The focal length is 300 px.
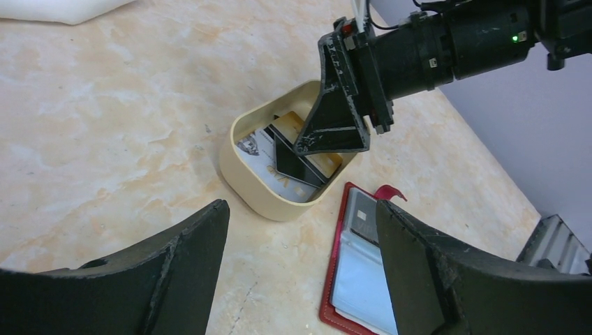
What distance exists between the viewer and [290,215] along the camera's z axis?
258 millimetres

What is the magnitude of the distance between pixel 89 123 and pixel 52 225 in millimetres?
86

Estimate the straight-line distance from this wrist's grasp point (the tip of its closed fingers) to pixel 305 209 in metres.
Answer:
0.109

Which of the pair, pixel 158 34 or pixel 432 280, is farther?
pixel 158 34

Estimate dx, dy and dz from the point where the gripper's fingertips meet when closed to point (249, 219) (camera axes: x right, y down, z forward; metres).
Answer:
(-0.045, 0.026, 0.115)

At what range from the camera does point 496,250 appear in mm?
448

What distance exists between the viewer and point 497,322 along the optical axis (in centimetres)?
5.8

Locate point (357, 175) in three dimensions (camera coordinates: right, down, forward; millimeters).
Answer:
(70, 10, 374)

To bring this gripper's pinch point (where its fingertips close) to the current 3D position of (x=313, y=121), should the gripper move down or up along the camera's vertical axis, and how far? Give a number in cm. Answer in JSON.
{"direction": "up", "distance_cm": 6.1}

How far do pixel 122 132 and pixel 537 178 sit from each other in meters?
0.792

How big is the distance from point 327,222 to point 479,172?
405mm

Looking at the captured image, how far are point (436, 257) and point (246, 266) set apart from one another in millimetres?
185

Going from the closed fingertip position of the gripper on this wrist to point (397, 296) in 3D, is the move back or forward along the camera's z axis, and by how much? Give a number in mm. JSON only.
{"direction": "back", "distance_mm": 35}

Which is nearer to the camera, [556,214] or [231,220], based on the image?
[231,220]

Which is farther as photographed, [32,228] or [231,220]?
[231,220]

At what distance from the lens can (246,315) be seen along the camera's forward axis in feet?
0.724

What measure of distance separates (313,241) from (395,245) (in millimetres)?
176

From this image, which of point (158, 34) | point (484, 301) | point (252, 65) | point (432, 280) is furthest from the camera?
point (252, 65)

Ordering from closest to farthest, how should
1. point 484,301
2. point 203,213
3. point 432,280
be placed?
point 484,301
point 432,280
point 203,213

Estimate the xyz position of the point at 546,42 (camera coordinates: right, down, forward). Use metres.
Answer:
(0.166, -0.085, 0.202)

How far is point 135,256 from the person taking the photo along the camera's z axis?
79 millimetres

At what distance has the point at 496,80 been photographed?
676mm

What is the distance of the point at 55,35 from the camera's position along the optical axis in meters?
0.261

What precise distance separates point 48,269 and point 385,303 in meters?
0.259

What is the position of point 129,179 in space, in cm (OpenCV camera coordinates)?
(-13.1, 0.9, 23.0)

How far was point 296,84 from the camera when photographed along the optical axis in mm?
410

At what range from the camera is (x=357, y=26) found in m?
0.230
